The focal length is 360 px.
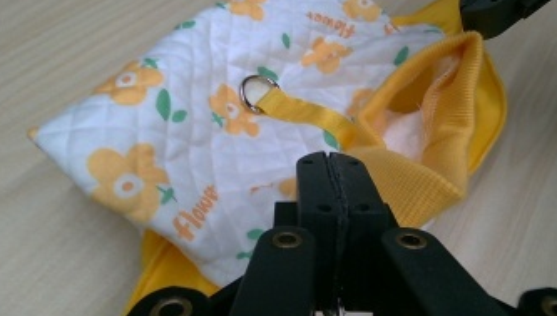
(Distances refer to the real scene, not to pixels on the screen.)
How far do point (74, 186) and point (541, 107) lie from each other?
29.4cm

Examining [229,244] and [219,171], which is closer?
[229,244]

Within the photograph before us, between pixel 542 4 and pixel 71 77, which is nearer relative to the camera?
pixel 542 4

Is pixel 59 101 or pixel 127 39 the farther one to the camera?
pixel 127 39

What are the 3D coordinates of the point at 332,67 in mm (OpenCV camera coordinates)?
(30, -50, 200)

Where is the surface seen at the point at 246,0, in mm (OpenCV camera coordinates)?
(-17, -86, 201)

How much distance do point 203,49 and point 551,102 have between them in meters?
0.246

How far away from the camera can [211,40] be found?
183mm

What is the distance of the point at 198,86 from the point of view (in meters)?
0.167

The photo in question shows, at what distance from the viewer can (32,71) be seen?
196 millimetres

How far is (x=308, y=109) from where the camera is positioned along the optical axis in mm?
185

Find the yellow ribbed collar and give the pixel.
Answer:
[434,132]

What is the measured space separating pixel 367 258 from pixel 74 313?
0.410 feet

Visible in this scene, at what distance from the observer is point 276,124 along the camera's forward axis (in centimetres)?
18.1

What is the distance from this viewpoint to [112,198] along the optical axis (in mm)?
131

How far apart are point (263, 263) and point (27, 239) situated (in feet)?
0.447

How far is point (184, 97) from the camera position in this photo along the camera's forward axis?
160 mm

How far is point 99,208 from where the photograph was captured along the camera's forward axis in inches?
6.50
